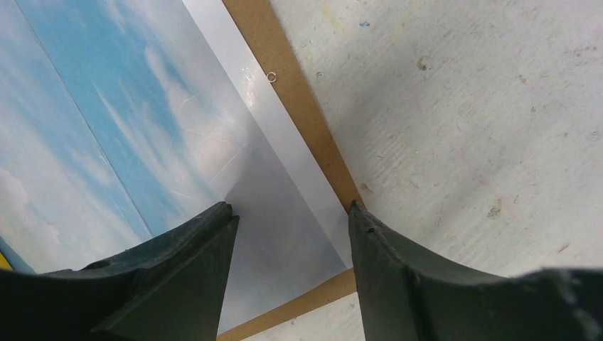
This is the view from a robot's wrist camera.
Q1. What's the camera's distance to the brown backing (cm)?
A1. about 13.4 centimetres

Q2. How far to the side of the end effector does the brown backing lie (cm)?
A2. left 0.8 centimetres

